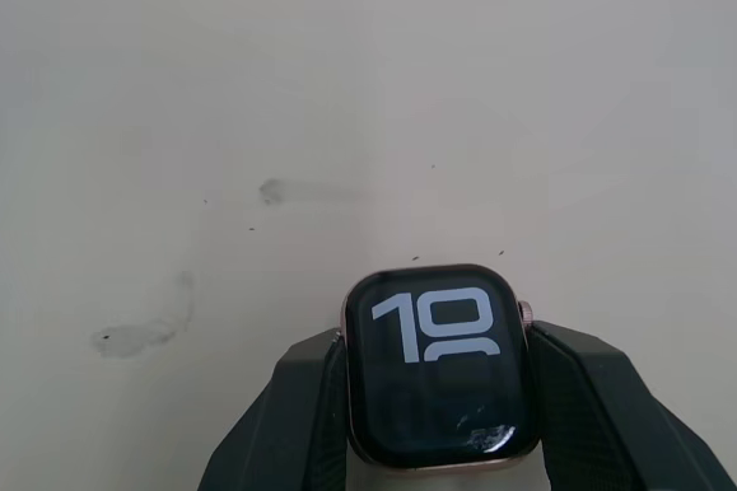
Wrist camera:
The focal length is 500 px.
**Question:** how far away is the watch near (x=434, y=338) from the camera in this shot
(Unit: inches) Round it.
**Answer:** Approx. 4 in

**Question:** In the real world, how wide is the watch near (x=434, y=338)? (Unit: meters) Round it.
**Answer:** Approx. 0.03 m

